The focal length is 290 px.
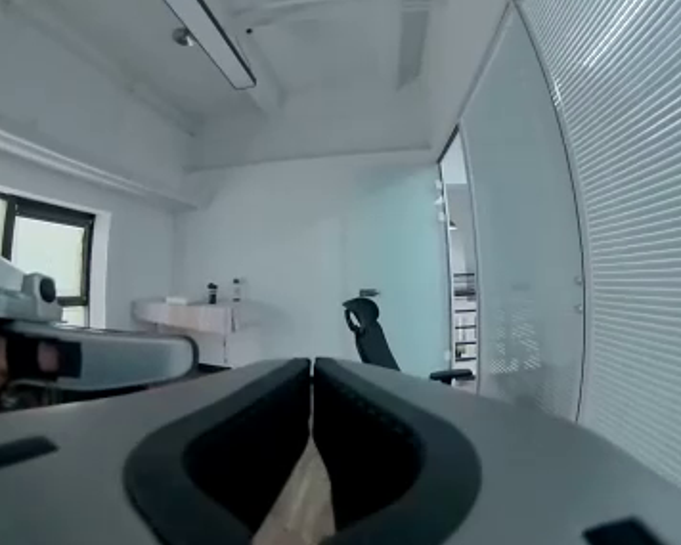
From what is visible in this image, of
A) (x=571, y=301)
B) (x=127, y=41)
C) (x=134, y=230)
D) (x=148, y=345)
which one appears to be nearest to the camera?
(x=148, y=345)

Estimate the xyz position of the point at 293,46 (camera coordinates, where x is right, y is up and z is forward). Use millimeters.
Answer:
(-468, 2309, 2373)

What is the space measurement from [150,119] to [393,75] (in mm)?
2971

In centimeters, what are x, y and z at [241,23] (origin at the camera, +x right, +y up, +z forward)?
(-79.4, 198.9, 171.3)

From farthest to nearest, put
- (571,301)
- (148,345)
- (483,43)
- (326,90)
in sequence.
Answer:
1. (326,90)
2. (483,43)
3. (571,301)
4. (148,345)

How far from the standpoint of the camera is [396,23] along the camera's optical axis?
2030 millimetres

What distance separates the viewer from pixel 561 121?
32.62 inches

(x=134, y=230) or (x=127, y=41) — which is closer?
(x=127, y=41)

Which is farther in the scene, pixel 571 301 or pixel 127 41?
pixel 127 41

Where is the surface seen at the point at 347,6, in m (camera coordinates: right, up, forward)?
(0.079, 1.976, 1.603)

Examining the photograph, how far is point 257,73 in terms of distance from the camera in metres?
2.52

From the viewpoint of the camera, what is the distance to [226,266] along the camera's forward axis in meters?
3.33

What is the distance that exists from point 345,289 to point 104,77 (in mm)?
3440

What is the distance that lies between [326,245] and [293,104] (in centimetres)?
190.3

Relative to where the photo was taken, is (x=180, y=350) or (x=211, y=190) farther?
(x=211, y=190)

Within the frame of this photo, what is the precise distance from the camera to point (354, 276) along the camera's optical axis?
3.13m

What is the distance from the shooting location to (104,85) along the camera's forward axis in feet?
6.48

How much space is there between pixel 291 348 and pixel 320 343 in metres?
0.34

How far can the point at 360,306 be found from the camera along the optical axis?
1.54m

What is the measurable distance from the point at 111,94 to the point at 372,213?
3117 millimetres

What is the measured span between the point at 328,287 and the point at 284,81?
2527mm

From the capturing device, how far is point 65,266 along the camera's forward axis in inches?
87.68

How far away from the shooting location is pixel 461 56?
155.6 cm
